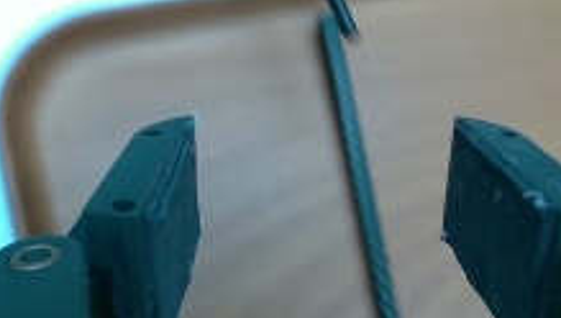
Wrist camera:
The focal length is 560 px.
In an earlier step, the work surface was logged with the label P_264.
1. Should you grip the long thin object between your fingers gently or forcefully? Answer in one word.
Gently
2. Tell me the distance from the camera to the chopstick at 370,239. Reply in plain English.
16.4 cm or so.
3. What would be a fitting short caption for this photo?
Gripper over dark sticks on a brown surface
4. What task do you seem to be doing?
Probably picking up a thin stick
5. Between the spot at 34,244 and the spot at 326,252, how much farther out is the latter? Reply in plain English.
About 8.4 cm further away.
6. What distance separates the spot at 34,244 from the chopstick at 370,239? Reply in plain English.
Roughly 10.7 cm in a straight line.
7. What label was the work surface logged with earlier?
P_264
